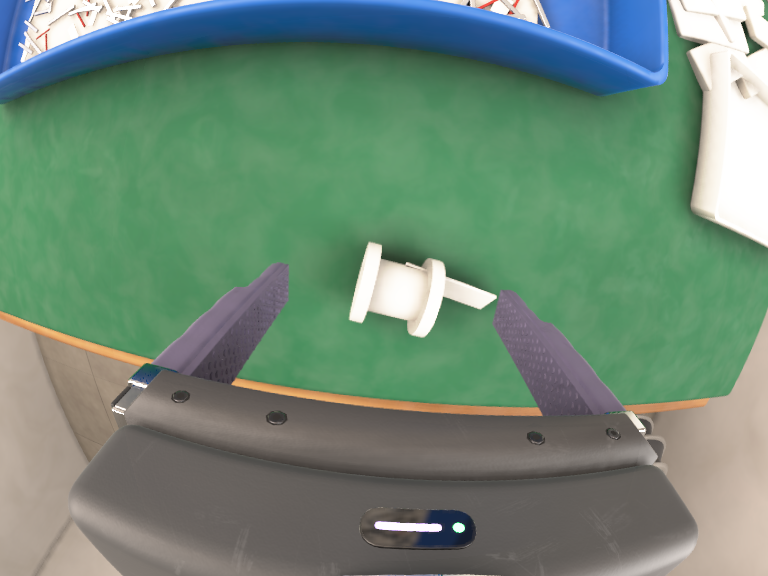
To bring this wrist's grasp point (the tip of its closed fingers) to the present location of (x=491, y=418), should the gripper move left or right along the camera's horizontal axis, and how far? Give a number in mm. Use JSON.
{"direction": "right", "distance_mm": 20}

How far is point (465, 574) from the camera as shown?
0.039m

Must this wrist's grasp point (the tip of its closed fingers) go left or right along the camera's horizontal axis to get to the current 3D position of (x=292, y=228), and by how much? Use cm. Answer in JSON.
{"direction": "left", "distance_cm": 8.8}

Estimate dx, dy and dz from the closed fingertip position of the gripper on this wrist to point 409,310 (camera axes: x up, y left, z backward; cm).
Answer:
(-1.3, -1.4, -6.4)

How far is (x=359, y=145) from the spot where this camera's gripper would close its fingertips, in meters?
0.144

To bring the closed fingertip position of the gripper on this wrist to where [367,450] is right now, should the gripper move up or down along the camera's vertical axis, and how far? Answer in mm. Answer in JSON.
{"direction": "down", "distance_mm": 28}

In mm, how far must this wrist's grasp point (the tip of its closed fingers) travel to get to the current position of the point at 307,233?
132

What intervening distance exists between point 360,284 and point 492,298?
126mm

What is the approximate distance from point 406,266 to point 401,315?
0.040 meters

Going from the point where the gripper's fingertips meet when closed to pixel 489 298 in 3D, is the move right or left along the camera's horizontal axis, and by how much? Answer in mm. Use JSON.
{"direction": "right", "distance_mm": 89}

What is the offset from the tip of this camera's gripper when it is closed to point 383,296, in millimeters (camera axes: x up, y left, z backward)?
(-2, 6, -58)

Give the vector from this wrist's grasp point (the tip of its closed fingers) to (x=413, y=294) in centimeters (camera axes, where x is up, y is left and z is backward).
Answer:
(-0.1, -1.7, -6.0)

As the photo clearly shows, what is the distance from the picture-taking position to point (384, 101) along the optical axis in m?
0.262

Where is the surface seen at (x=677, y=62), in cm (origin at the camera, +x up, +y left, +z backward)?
(24.5, -31.9, -22.3)

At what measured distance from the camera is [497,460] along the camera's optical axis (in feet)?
0.208

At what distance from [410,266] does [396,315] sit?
41 mm

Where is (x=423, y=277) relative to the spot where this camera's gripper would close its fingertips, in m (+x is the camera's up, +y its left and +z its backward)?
(0.012, -0.025, -0.066)

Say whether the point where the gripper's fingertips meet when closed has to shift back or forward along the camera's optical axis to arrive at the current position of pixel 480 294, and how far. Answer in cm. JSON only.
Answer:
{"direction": "forward", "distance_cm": 9.2}

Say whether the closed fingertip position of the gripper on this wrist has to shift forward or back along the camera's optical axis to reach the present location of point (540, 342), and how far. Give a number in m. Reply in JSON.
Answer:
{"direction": "back", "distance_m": 0.064}

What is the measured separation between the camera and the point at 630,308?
0.325 m
